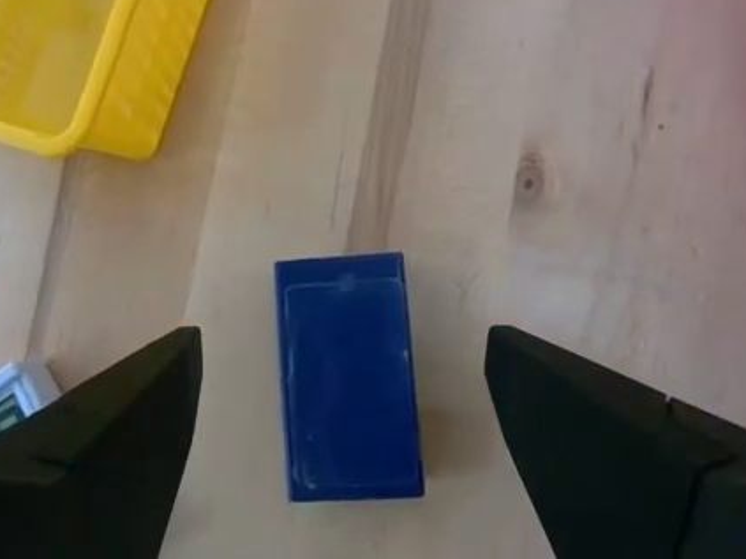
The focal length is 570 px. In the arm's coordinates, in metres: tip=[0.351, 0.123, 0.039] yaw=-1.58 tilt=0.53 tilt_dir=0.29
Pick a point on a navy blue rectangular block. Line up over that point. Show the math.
Navy blue rectangular block: pixel (351, 432)
Going straight down, the gripper lands at: (360, 344)
Error right in the picture ≈ -0.003 m
Error up in the picture ≈ -0.021 m
Picture right, in the arm's axes = (cos(yaw), sin(yaw)) = (cos(-1.58), sin(-1.58)) = (-0.009, -1.000)
Picture up, in the arm's axes = (-sin(yaw), cos(yaw)) = (1.000, -0.009)
Move = error right · picture right + error up · picture up = -0.003 · (-0.009, -1.000) + (-0.021) · (1.000, -0.009) = (-0.021, 0.003) m
New position = tip + move = (0.351, 0.123) + (-0.021, 0.003) = (0.330, 0.126) m
Length of the move = √((-0.021)² + 0.003²) = 0.021 m
Lined up to begin with (within 0.02 m)? 0.021 ≥ 0.02, so no
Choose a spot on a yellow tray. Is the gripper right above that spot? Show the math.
Yellow tray: pixel (2, 29)
Going straight down, the gripper lands at: (360, 344)
Error right in the picture ≈ -0.116 m
Error up in the picture ≈ 0.102 m
Picture right, in the arm's axes = (cos(yaw), sin(yaw)) = (cos(-1.58), sin(-1.58)) = (-0.009, -1.000)
Picture up, in the arm's axes = (-sin(yaw), cos(yaw)) = (1.000, -0.009)
Move = error right · picture right + error up · picture up = -0.116 · (-0.009, -1.000) + 0.102 · (1.000, -0.009) = (0.103, 0.115) m
New position = tip + move = (0.351, 0.123) + (0.103, 0.115) = (0.454, 0.238) m
Length of the move = √(0.103² + 0.115²) = 0.154 m
Lined up (within 0.02 m)? 0.154 ≥ 0.02, so no
